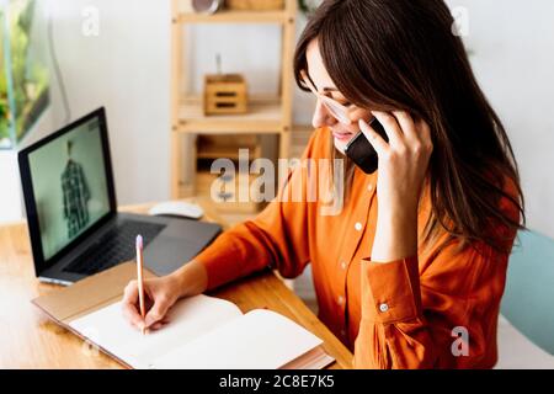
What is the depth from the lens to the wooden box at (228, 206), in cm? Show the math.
Opposite edges: (196, 174), (259, 211)
True size across the line of sight ≈ 23.2 cm
Apparent size = sqrt((259 - 196)^2 + (211 - 174)^2) = 73 px
Focal length ≈ 680 px
Distance = focal length * true size / apparent size = 680 * 23.2 / 73 = 216.1 cm
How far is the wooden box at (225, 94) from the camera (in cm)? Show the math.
Opposite edges: (202, 94), (248, 94)
True size across the line of sight ≈ 13.8 cm
Apparent size = 248 - 202 = 46 px
Distance = focal length * true size / apparent size = 680 * 13.8 / 46 = 204.0 cm
